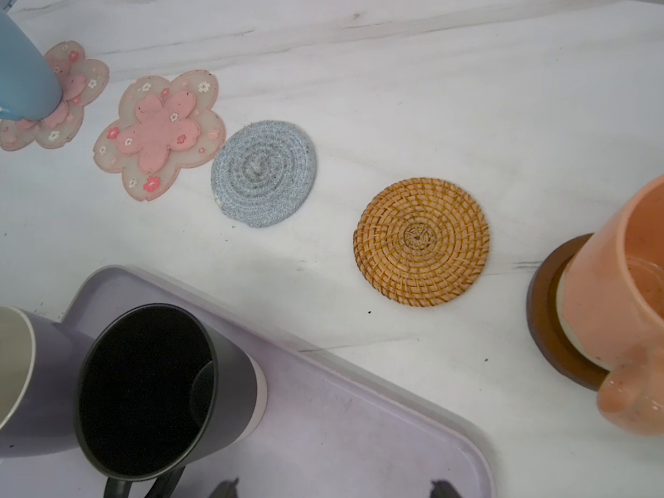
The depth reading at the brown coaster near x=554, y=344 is twenty-five centimetres.
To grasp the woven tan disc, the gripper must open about eleven centimetres.
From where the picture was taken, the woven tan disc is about thirty centimetres away.
